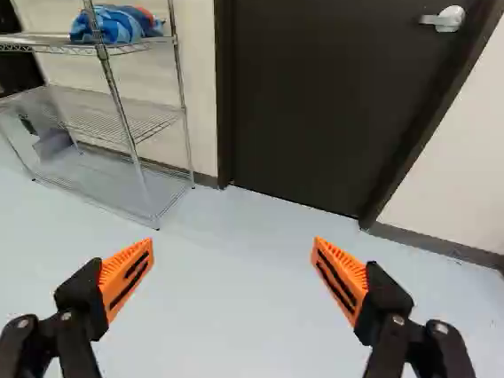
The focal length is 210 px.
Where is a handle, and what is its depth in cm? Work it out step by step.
Pixel: (446, 19)
Edge pixels: (442, 10), (442, 32)
Span in pixels = 32 - 10 = 22 px
Actual span ≈ 6.5 cm
Distance from the camera = focal length · actual span / span in pixels = 210 · 6.5 / 22 = 62.0 cm
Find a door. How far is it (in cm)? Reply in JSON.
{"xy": [318, 88], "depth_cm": 91.0}
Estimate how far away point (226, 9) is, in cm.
82.8
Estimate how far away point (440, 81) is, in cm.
73.1
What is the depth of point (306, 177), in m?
1.206
